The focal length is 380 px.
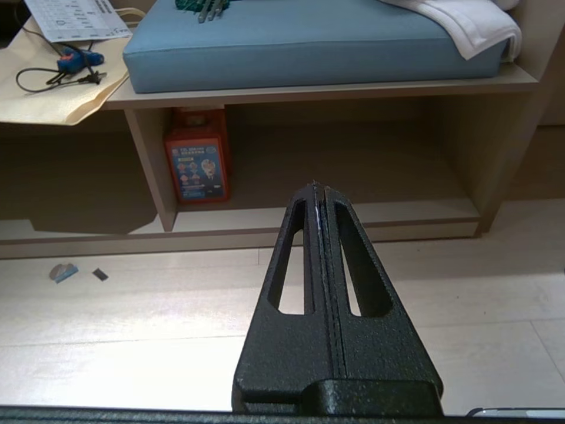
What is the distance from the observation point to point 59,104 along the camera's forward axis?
0.713m

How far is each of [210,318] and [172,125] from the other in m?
0.482

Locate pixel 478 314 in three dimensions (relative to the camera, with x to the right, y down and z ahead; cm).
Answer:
(43.5, 22.8, 84.2)

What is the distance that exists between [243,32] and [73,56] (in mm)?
387

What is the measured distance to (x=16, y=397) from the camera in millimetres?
735

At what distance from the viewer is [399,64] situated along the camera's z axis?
0.727m

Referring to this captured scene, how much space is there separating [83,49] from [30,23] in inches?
4.70

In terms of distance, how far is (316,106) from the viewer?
49.57 inches

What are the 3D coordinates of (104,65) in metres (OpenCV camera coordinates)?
(-0.388, -0.319, 0.837)

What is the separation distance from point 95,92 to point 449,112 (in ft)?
3.013

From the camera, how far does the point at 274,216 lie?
98.3 centimetres

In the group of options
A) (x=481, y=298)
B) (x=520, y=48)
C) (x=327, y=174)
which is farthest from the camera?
(x=327, y=174)

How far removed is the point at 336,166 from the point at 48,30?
2.594 feet

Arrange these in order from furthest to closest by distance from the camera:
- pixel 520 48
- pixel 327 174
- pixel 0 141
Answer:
pixel 0 141 > pixel 327 174 > pixel 520 48

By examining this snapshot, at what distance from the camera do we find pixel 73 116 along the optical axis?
27.13 inches

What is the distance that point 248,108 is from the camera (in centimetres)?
126.4

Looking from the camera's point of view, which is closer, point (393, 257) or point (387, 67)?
point (387, 67)

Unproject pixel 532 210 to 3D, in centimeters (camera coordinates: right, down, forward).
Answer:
(71.1, -0.4, 107.5)

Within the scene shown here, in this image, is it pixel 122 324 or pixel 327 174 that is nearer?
pixel 122 324

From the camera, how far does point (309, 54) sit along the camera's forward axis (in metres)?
0.709

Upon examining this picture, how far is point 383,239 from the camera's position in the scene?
995 mm

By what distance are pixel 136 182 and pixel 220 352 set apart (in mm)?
563

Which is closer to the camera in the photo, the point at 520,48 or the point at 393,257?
the point at 520,48
